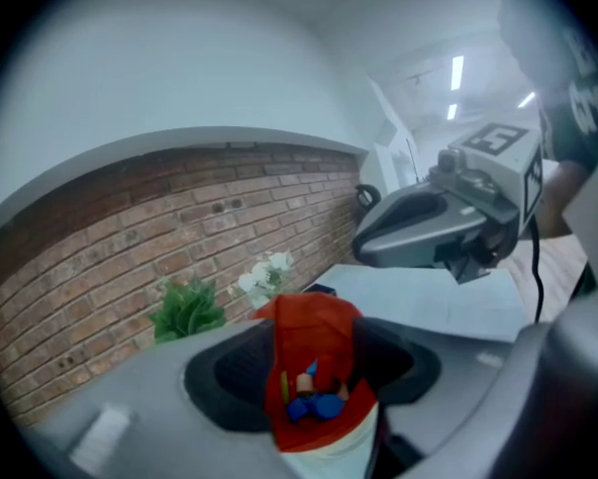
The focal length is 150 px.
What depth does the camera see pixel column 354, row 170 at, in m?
Its depth is about 1.161 meters.
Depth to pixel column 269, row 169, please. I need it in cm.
About 64.4 centimeters from the camera.
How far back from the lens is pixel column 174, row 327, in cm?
Around 17.0 centimeters.
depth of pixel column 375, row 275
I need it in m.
Estimated at 0.616 meters.
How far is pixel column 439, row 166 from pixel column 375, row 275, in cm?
Around 59.4 centimeters.
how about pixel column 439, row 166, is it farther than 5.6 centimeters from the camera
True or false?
True
